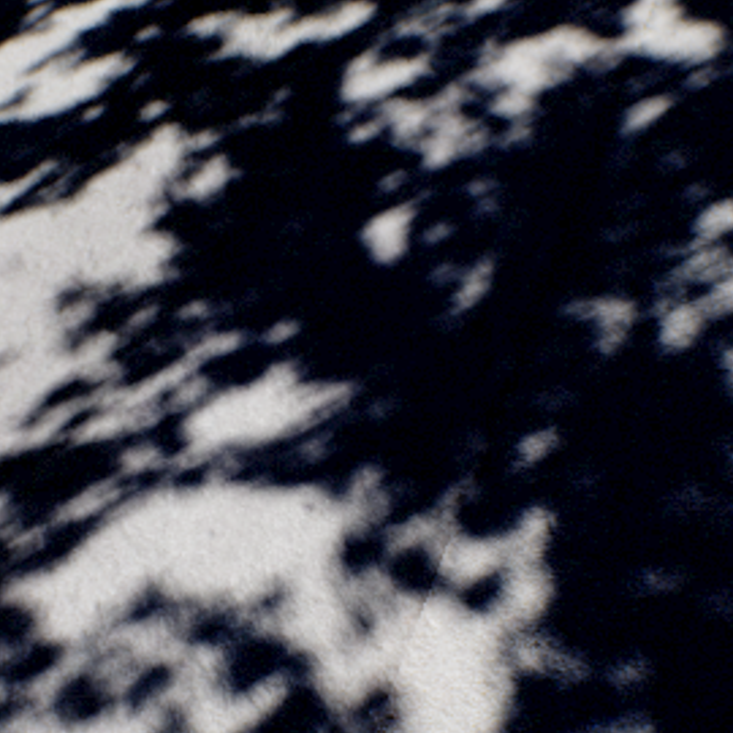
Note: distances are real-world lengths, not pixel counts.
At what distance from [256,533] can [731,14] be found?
3.53 m

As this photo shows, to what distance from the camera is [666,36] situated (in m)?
4.82

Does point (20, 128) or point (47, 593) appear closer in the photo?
point (47, 593)

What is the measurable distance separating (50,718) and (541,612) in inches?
79.0

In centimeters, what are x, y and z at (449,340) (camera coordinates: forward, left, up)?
(402, -34, 9)

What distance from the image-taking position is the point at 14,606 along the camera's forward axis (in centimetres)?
359

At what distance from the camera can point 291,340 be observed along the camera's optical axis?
4143mm

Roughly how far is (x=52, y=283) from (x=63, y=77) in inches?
65.9

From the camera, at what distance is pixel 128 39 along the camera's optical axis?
5.60 metres

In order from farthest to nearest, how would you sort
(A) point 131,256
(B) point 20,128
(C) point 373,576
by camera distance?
(B) point 20,128 → (A) point 131,256 → (C) point 373,576

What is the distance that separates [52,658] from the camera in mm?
3436

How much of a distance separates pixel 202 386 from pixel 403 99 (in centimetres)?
196

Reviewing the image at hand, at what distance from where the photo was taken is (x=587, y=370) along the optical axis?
3.84 m

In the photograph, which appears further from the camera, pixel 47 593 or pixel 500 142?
pixel 500 142

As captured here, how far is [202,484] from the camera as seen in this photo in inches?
149

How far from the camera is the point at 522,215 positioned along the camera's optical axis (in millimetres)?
4338

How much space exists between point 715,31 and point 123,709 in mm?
4290

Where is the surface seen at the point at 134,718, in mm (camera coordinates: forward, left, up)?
(3259, 934, -1415)

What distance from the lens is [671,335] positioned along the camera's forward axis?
3873 millimetres

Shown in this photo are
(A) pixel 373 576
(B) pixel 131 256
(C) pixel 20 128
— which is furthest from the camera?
(C) pixel 20 128

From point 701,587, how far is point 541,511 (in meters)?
0.62

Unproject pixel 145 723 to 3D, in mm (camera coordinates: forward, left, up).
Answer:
(3242, 885, -1428)
